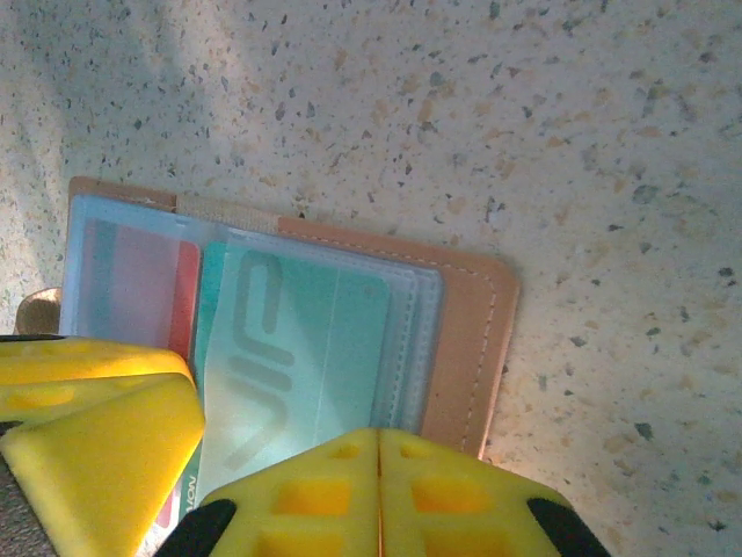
Question: To narrow the gripper's gap from the red card at (x=140, y=284), is a move to the left or to the right needed?
Answer: Left

Question: Moving 0.11 m along the pointing direction, do the gripper's fingertips overshoot the red card at (x=140, y=284)?
Answer: Yes

Question: Which way, left or right, should the teal card at (x=314, y=349) be dragged across the image to reach the red card at (x=140, y=284)?
Answer: Left

